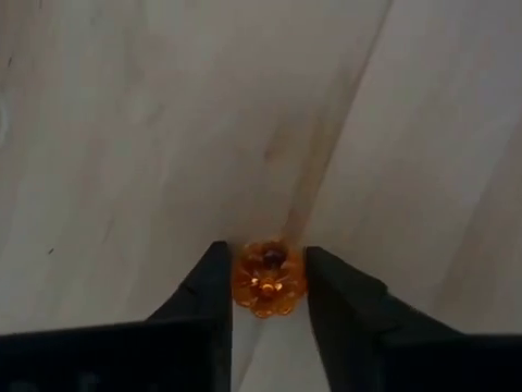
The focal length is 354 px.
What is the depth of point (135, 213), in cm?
11.1
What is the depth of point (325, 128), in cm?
10.3
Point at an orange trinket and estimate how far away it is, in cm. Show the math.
Location: (267, 279)
Endpoints: (264, 242), (272, 315)
Apparent size = √((272 - 264)² + (315 - 242)²) = 73 px
Real size ≈ 2.1 cm
Depth = focal length · real size / apparent size = 354 · 2.1 / 73 = 10.2 cm
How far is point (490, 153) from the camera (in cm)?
10.0
